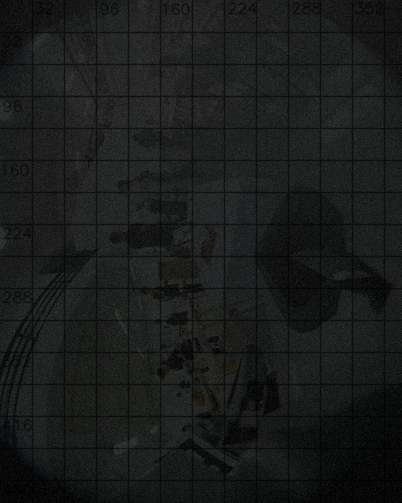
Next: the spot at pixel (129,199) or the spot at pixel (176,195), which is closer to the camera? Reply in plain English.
The spot at pixel (176,195) is in front.
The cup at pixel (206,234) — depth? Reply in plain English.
Looks like 0.57 meters.
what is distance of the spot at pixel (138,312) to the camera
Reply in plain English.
Estimated at 4.91 meters.
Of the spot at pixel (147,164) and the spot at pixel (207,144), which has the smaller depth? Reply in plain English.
That's the spot at pixel (207,144).
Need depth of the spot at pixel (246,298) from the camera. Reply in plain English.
About 0.62 meters.
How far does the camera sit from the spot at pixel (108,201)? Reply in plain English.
2.60 meters from the camera.
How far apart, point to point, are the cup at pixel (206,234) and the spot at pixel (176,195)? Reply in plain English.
About 0.26 meters apart.
